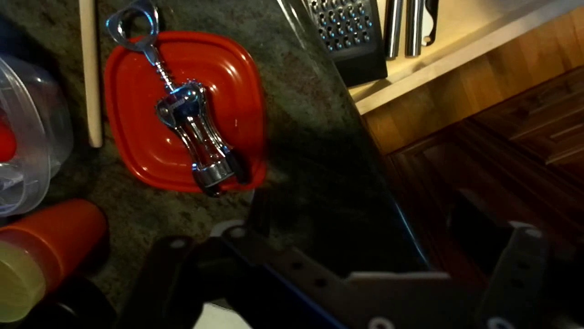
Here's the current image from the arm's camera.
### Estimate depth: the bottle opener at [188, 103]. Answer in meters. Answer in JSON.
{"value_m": 0.305}

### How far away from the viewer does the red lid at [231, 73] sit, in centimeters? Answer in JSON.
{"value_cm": 30.9}

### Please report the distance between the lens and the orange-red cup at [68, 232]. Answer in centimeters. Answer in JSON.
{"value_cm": 34.1}

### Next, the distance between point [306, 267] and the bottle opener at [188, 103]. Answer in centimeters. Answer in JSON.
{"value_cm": 25.1}

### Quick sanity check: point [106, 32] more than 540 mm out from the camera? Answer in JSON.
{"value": false}

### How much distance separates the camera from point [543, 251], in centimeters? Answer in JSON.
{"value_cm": 10.4}

